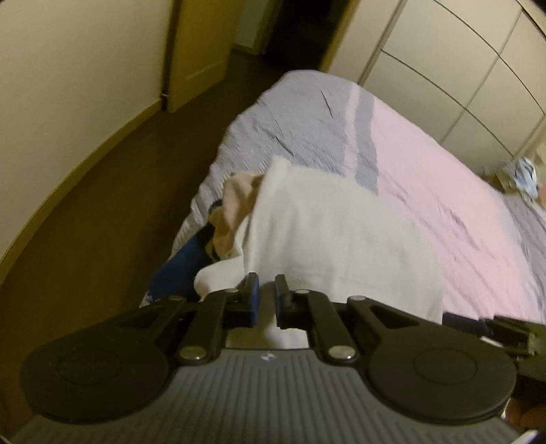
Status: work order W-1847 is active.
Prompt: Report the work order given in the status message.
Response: W-1847

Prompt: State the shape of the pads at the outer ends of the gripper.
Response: Rounded

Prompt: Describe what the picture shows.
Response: A black gripper is in front of a crumpled white cloth at the edge of a bed with a pale pink, lined sheet, beside a dark brown floor.

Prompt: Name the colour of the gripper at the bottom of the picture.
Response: Black

Prompt: How far off is point <396, 426> from whoever took this picture? Measure in centimeters.
Response: 4

